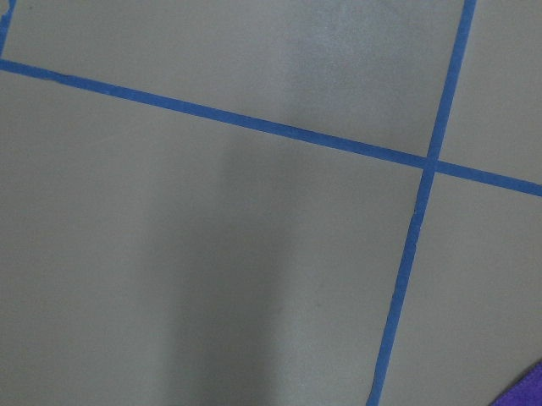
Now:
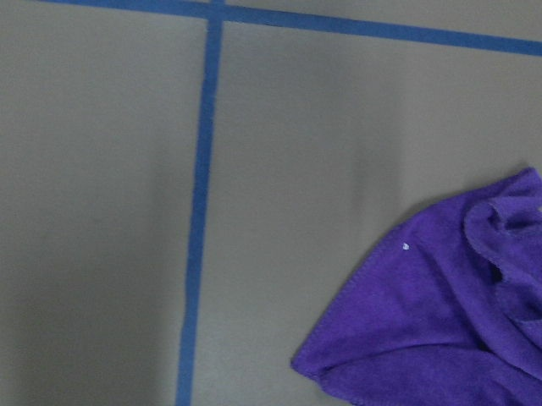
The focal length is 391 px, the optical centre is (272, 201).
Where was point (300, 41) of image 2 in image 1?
[493, 195]
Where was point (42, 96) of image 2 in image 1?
[296, 208]
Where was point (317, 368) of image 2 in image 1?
out of view
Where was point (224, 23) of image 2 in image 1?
[436, 173]
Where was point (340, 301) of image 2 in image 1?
out of view
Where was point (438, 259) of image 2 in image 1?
out of view
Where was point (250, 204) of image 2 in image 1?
[434, 314]
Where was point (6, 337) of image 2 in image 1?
[238, 378]
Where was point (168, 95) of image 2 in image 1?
[385, 221]
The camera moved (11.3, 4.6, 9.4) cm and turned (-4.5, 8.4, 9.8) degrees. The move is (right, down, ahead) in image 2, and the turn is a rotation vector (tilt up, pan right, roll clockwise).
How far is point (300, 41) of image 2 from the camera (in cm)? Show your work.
Same point in image 1: (493, 195)
Lens distortion: small
Without the rotation = (493, 195) rotated by (4.5, -8.4, -9.8) degrees = (418, 135)
Shift in x = 418 − 300 = 118 px
Pixels from centre = 418 − 272 = 146 px
Depth = (focal length × move right − pixels from centre × move ahead) ÷ shift = (391 × 11.3 − 146 × 9.4) ÷ 118 = (4418.3 − 1372.4) ÷ 118 = 3045.9 ÷ 118 = 25.8 cm
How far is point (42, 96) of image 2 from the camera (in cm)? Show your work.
Same point in image 1: (296, 208)
Lens distortion: small
Without the rotation = (296, 208) rotated by (4.5, -8.4, -9.8) degrees = (237, 178)
Shift in x = 237 − 42 = 195 px
Pixels from centre = 237 − 272 = -35 px
Depth = (focal length × move right − pixels from centre × move ahead) ÷ shift = (391 × 11.3 − (-35) × 9.4) ÷ 195 = (4418.3 − (-329)) ÷ 195 = 4747.3 ÷ 195 = 24.3 cm
